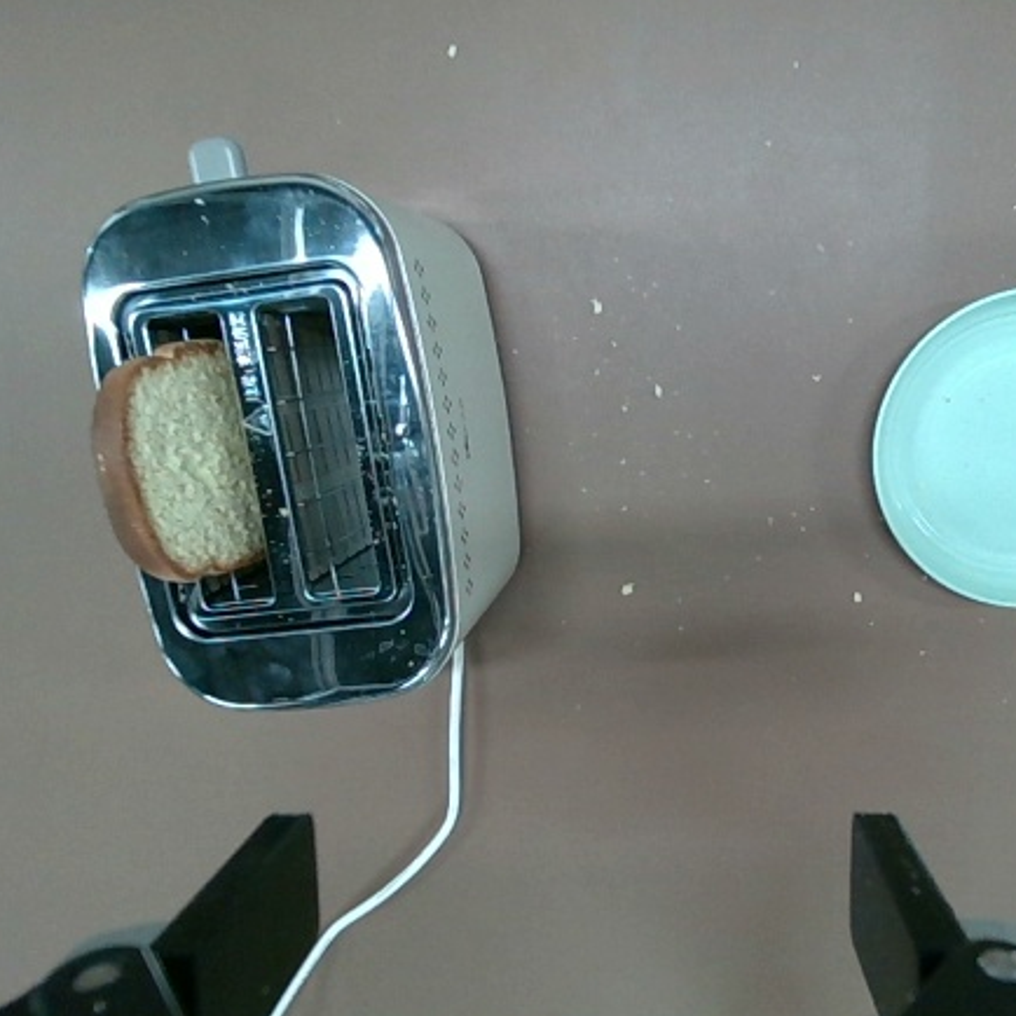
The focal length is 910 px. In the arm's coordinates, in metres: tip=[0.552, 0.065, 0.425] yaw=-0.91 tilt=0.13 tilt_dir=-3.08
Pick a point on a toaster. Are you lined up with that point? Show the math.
Toaster: pixel (342, 303)
Spot straight below the gripper: (678, 454)
Gap right in the picture ≈ -0.141 m
Gap up in the picture ≈ 0.098 m
Picture right, in the arm's axes = (cos(yaw), sin(yaw)) = (cos(-0.91), sin(-0.91)) = (0.614, -0.790)
Picture up, in the arm's axes = (-sin(yaw), cos(yaw)) = (0.790, 0.614)
Move = gap right × picture right + gap up × picture up = -0.141 × (0.614, -0.790) + 0.098 × (0.790, 0.614) = (-0.009, 0.172) m
New position = tip + move = (0.552, 0.065) + (-0.009, 0.172) = (0.543, 0.237) m
Distance to move = √((-0.009)² + 0.172²) = 0.172 m
Lined up (within 0.02 m)? 0.172 ≥ 0.02, so no
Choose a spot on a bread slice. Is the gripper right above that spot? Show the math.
Bread slice: pixel (165, 427)
Spot straight below the gripper: (678, 454)
Gap right in the picture ≈ -0.213 m
Gap up in the picture ≈ 0.047 m
Picture right, in the arm's axes = (cos(yaw), sin(yaw)) = (cos(-0.91), sin(-0.91)) = (0.614, -0.790)
Picture up, in the arm's axes = (-sin(yaw), cos(yaw)) = (0.790, 0.614)
Move = gap right × picture right + gap up × picture up = -0.213 × (0.614, -0.790) + 0.047 × (0.790, 0.614) = (-0.094, 0.197) m
New position = tip + move = (0.552, 0.065) + (-0.094, 0.197) = (0.458, 0.262) m
Distance to move = √((-0.094)² + 0.197²) = 0.218 m
Lined up (within 0.02 m)? 0.218 ≥ 0.02, so no
